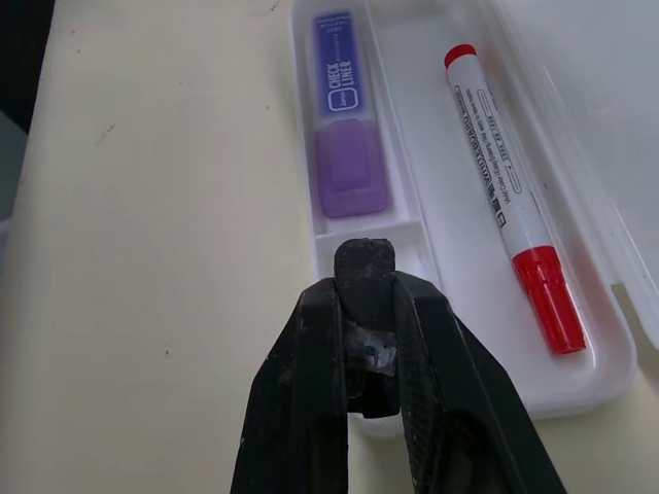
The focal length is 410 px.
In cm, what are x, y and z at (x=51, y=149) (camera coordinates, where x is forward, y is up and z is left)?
(19.9, 5.1, 13.8)

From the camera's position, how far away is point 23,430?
5.63 inches

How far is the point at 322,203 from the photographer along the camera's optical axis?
157mm

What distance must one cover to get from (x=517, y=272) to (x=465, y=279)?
0.057 feet

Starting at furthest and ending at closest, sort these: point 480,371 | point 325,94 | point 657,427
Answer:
point 325,94 → point 657,427 → point 480,371

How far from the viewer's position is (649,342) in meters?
0.128

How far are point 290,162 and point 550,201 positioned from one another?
105 millimetres

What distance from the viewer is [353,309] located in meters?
0.090

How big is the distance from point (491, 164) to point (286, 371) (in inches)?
4.79

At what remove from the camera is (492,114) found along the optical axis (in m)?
0.160

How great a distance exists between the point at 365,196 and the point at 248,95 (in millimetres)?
87

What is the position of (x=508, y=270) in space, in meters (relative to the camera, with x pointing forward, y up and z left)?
(0.141, -0.007, -0.064)

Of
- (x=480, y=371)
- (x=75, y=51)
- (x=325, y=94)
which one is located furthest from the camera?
(x=75, y=51)

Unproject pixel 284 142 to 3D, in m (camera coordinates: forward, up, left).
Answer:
(0.182, 0.049, 0.019)

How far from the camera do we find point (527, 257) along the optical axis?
0.437 feet

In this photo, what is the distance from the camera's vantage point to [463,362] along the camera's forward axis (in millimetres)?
67

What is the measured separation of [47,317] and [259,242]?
91mm

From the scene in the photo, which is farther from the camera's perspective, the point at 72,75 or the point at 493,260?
the point at 72,75

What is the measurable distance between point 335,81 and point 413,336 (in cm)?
13.6

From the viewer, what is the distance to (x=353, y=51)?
182 millimetres

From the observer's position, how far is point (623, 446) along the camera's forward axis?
4.67 inches

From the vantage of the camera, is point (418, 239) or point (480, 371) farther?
point (418, 239)

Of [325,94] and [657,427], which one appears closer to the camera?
[657,427]
